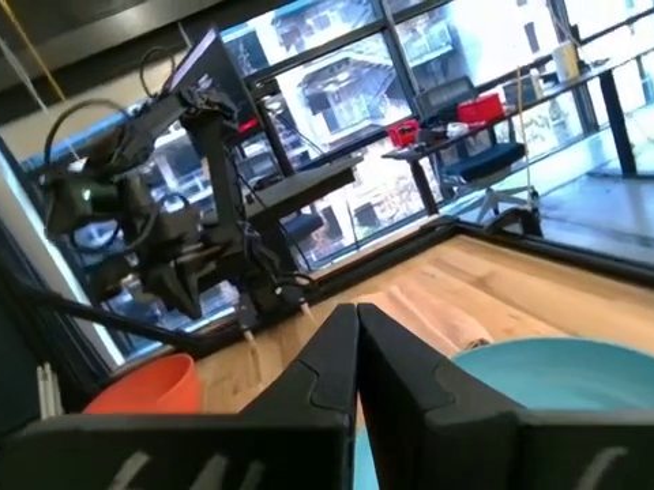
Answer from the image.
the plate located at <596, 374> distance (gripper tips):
330 mm
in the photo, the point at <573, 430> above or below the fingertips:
below
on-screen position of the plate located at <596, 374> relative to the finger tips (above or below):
below
